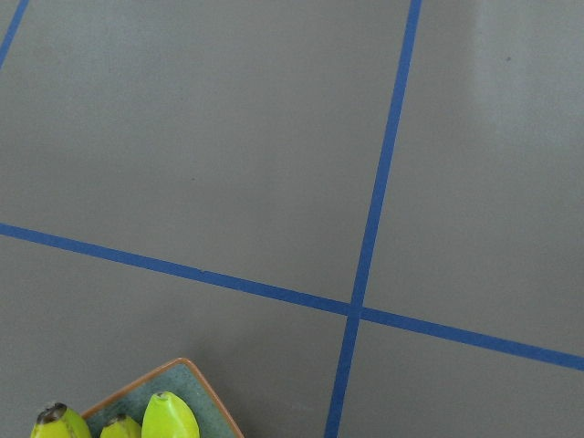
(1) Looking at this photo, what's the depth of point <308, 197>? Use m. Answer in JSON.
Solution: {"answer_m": 0.371}
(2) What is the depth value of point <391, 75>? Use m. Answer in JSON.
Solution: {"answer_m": 0.389}
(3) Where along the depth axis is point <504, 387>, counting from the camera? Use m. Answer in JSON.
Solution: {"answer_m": 0.324}
